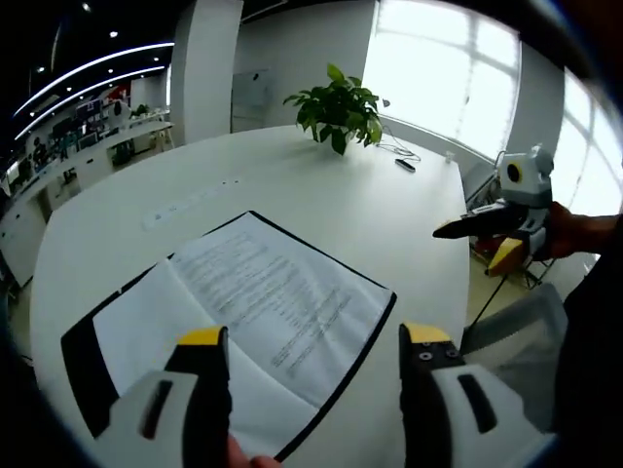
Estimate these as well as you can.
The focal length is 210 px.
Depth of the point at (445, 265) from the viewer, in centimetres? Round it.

The point at (445, 265) sits about 35 cm away.

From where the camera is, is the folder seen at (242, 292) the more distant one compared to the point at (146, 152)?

No

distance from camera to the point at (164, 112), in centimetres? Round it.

It's 334 cm away.

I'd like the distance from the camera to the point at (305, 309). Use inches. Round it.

About 9 in.

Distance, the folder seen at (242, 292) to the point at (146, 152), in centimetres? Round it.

Just about 475 cm.

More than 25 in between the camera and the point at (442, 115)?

Yes

